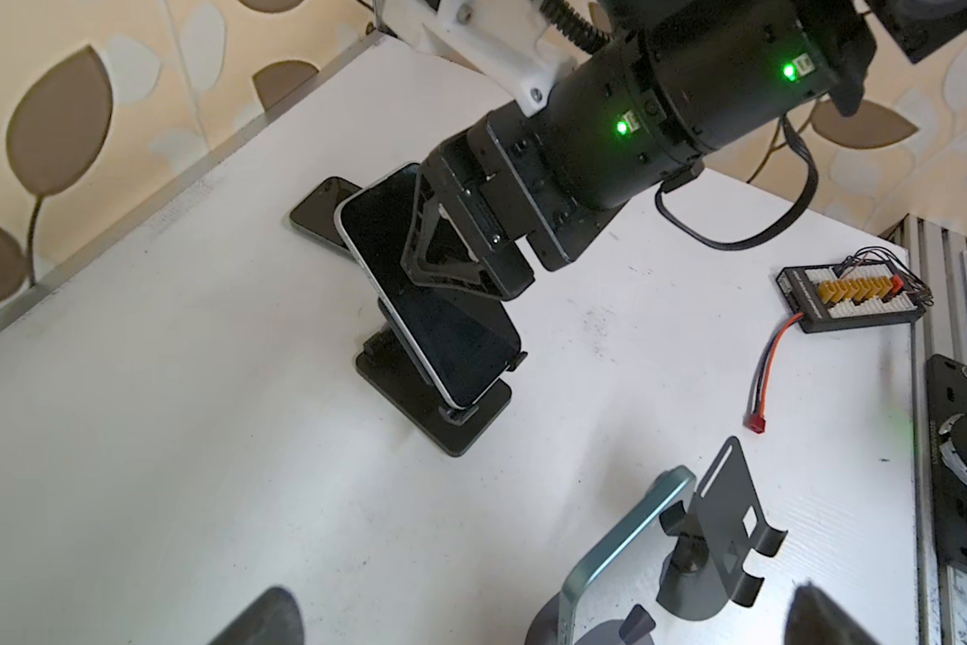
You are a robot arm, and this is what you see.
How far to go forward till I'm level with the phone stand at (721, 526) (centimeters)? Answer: 17.5 cm
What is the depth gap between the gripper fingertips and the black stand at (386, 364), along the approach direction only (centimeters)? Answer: 30.7 cm
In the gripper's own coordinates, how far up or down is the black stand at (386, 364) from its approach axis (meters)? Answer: Down: 0.152 m
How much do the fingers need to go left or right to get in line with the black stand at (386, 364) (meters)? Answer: Left: 0.127 m
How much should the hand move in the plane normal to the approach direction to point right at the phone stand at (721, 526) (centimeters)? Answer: Right: 10.5 cm, down: 17.4 cm
